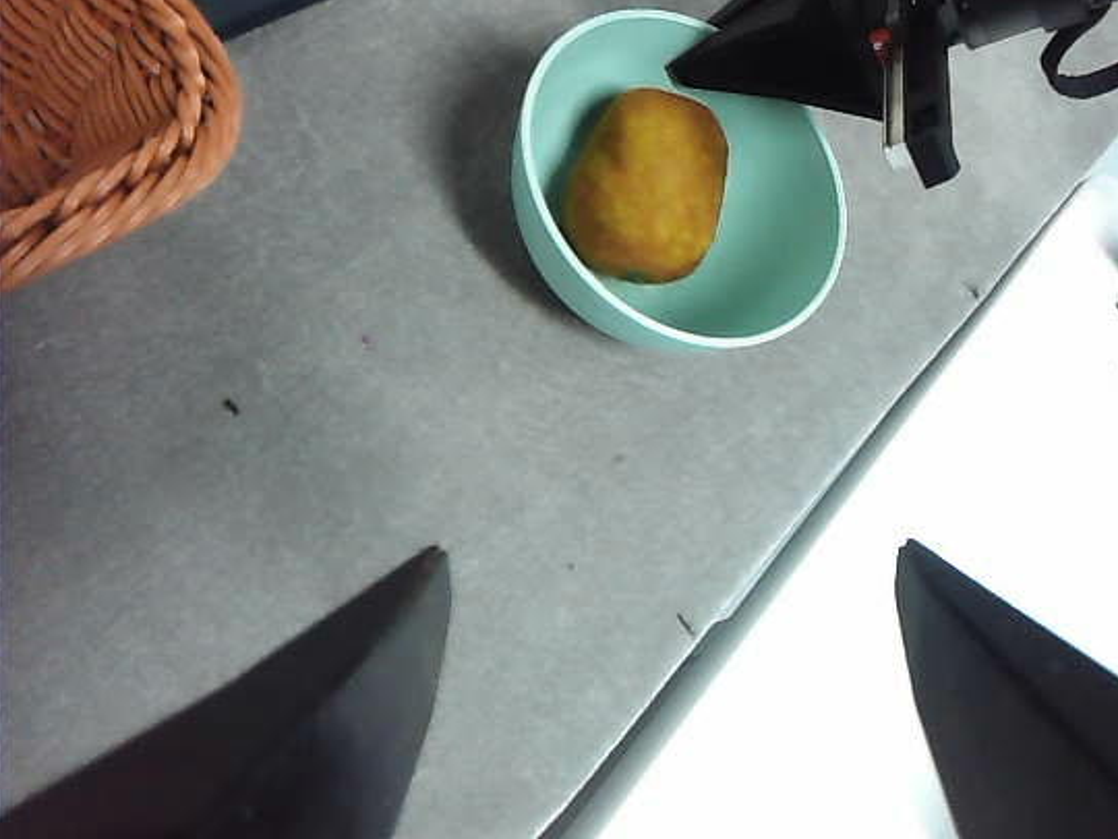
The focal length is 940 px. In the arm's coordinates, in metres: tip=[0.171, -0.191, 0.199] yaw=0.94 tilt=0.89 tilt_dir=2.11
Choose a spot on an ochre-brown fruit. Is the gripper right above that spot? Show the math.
Ochre-brown fruit: pixel (644, 183)
Spot straight below the gripper: (410, 687)
Offset right in the picture ≈ 0.049 m
Offset up in the picture ≈ 0.155 m
Picture right, in the arm's axes = (cos(yaw), sin(yaw)) = (cos(0.94), sin(0.94)) = (0.590, 0.808)
Picture up, in the arm's axes = (-sin(yaw), cos(yaw)) = (-0.808, 0.590)
Move = offset right × picture right + offset up × picture up = 0.049 × (0.590, 0.808) + 0.155 × (-0.808, 0.590) = (-0.096, 0.131) m
Goal = tip + move = (0.171, -0.191) + (-0.096, 0.131) = (0.075, -0.060) m
Length of the move = √((-0.096)² + 0.131²) = 0.162 m
Lined up (within 0.02 m)? 0.162 ≥ 0.02, so no
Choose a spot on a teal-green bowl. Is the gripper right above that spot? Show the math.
Teal-green bowl: pixel (796, 270)
Spot straight below the gripper: (410, 687)
Offset right in the picture ≈ 0.110 m
Offset up in the picture ≈ 0.139 m
Picture right, in the arm's axes = (cos(yaw), sin(yaw)) = (cos(0.94), sin(0.94)) = (0.590, 0.808)
Picture up, in the arm's axes = (-sin(yaw), cos(yaw)) = (-0.808, 0.590)
Move = offset right × picture right + offset up × picture up = 0.110 × (0.590, 0.808) + 0.139 × (-0.808, 0.590) = (-0.047, 0.171) m
Goal = tip + move = (0.171, -0.191) + (-0.047, 0.171) = (0.124, -0.020) m
Length of the move = √((-0.047)² + 0.171²) = 0.177 m
Lined up (within 0.02 m)? 0.177 ≥ 0.02, so no
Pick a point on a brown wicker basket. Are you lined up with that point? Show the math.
Brown wicker basket: pixel (81, 75)
Spot straight below the gripper: (410, 687)
Offset right in the picture ≈ -0.112 m
Offset up in the picture ≈ 0.146 m
Picture right, in the arm's axes = (cos(yaw), sin(yaw)) = (cos(0.94), sin(0.94)) = (0.590, 0.808)
Picture up, in the arm's axes = (-sin(yaw), cos(yaw)) = (-0.808, 0.590)
Move = offset right × picture right + offset up × picture up = -0.112 × (0.590, 0.808) + 0.146 × (-0.808, 0.590) = (-0.184, -0.004) m
Goal = tip + move = (0.171, -0.191) + (-0.184, -0.004) = (-0.013, -0.195) m
Length of the move = √((-0.184)² + (-0.004)²) = 0.184 m
Lined up (within 0.02 m)? 0.184 ≥ 0.02, so no
